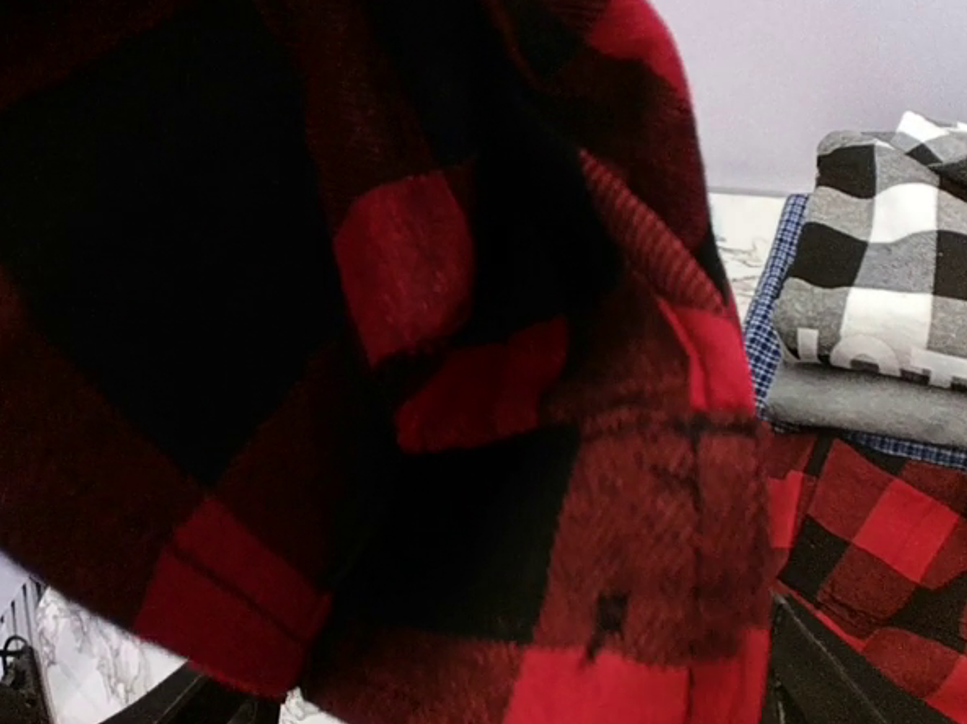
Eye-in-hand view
Q1. Say how the jaws should travel, in their own frame, to arrive at the red cloth at (543, 581). Reply in plain English.
A1. Roughly 0.3cm right, 4.7cm up and 2.5cm back.

